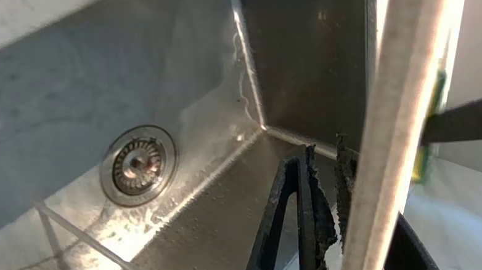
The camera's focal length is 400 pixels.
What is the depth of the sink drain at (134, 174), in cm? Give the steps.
Physical span ~ 11.4 cm
Edges: (119, 204), (158, 127)
Span in the image = sqrt((158 - 119)**2 + (204 - 127)**2) = 86 px
Distance = focal length * physical span / span in the image = 400 * 11.4 / 86 = 53.0 cm
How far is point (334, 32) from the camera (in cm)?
51.4
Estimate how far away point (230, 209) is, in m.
0.612
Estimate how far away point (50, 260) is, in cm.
46.9
